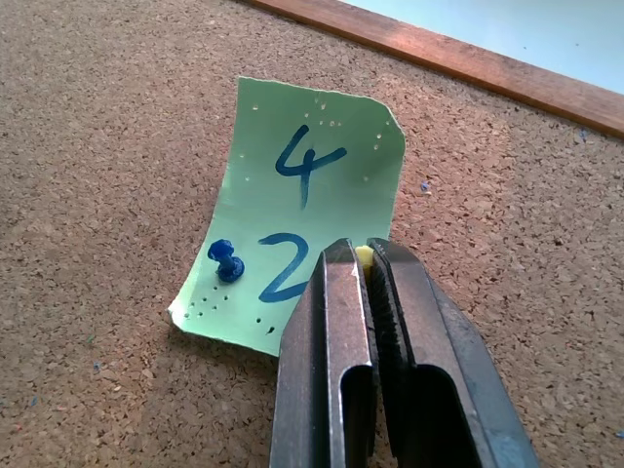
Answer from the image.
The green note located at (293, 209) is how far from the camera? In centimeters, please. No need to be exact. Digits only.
12
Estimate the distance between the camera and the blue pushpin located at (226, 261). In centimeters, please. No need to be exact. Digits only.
10
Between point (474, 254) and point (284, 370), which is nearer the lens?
point (284, 370)
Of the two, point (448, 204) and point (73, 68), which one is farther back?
point (73, 68)
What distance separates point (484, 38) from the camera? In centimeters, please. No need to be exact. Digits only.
15
